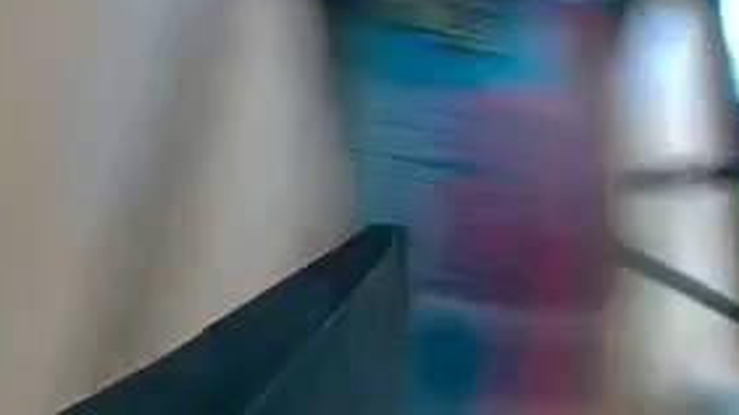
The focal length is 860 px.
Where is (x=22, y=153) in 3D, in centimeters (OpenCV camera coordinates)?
(-8.2, -1.4, 22.4)

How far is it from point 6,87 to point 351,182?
0.11 metres

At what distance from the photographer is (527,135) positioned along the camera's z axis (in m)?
0.16

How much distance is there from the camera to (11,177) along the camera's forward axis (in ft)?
0.72

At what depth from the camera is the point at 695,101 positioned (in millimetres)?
542

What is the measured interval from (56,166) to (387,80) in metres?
0.11

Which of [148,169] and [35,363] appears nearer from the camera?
[35,363]

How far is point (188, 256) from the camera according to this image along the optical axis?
24.8cm

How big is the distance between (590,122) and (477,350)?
48 mm

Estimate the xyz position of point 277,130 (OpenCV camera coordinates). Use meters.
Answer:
(-0.028, -0.025, 0.281)

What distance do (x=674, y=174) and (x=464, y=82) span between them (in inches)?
14.42

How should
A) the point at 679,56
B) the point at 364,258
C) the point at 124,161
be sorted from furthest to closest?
the point at 679,56 → the point at 124,161 → the point at 364,258

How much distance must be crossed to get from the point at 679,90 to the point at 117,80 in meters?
0.39

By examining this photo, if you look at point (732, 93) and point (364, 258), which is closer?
point (364, 258)

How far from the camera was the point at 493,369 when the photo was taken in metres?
0.16

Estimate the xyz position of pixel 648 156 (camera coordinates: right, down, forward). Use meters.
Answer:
(0.158, -0.028, 0.466)

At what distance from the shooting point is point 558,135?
15.8 cm

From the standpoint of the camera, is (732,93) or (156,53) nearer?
(156,53)

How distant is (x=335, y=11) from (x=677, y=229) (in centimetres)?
36.1

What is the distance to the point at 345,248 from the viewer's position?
0.10m

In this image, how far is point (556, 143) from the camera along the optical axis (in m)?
0.16

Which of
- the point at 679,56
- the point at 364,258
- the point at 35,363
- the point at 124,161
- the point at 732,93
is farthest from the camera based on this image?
the point at 732,93

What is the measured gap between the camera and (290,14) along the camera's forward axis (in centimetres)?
29.7
